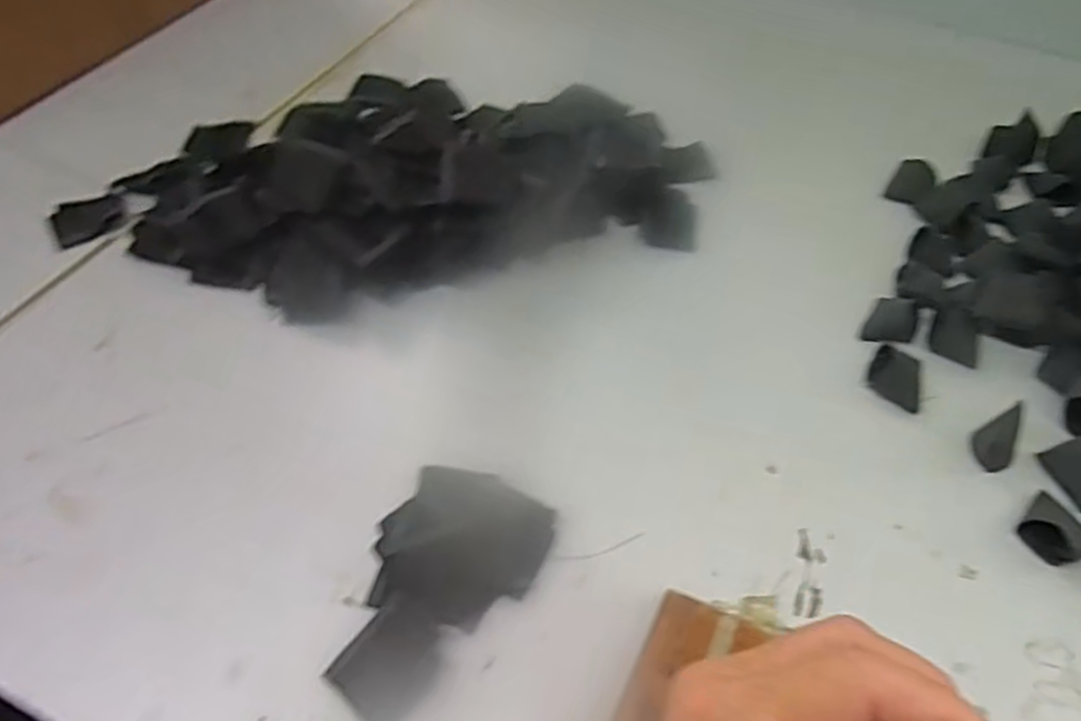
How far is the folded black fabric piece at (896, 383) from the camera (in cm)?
50.5
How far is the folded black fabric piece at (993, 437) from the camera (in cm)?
47.0
